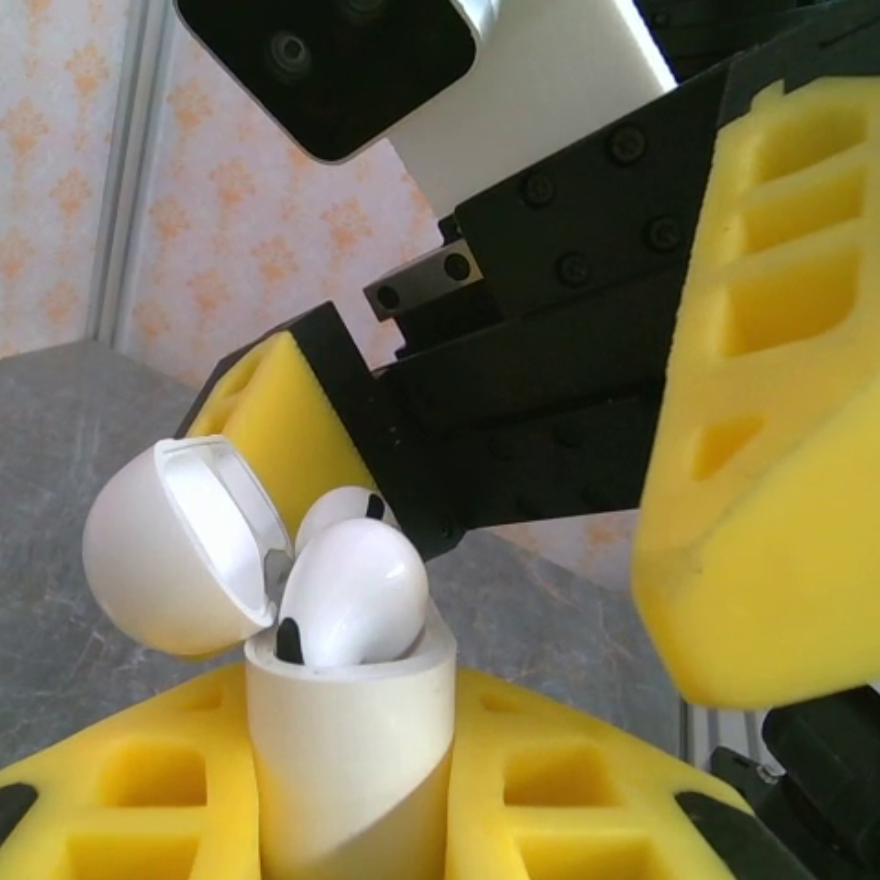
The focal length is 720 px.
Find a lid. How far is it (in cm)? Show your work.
Position in the image: (187, 545)
Endpoints: (135, 459), (234, 645)
Size in pixels = √((234 − 135)² + (645 − 459)²) = 211 px
Actual size ≈ 2.0 cm
Distance = focal length × actual size / size in pixels = 720 × 2.0 / 211 = 6.8 cm
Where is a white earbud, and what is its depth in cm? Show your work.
Position in the image: (358, 585)
Endpoints: (344, 665), (368, 519)
Size in pixels = √((368 − 344)² + (665 − 519)²) = 148 px
Actual size ≈ 1.5 cm
Distance = focal length × actual size / size in pixels = 720 × 1.5 / 148 = 7.3 cm
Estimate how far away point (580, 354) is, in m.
0.134
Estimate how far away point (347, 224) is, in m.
0.736
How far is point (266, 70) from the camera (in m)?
0.126
